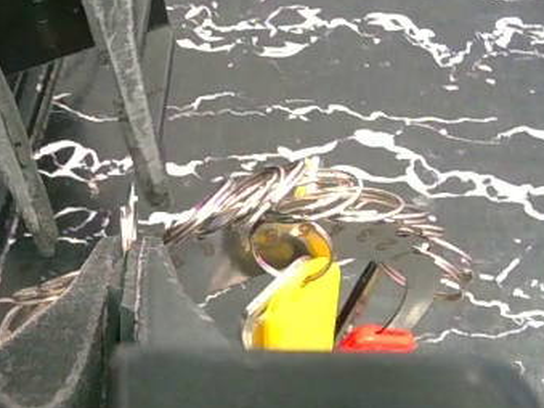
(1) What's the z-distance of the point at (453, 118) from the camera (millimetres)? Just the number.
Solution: 402
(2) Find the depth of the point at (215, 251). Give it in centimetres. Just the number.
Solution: 15.2
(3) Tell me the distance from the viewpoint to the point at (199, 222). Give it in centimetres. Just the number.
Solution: 14.9
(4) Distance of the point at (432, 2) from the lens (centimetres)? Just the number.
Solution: 46.9
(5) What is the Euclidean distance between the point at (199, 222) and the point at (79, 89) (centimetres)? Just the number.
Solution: 28.5
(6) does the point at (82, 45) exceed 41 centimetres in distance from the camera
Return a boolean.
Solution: false
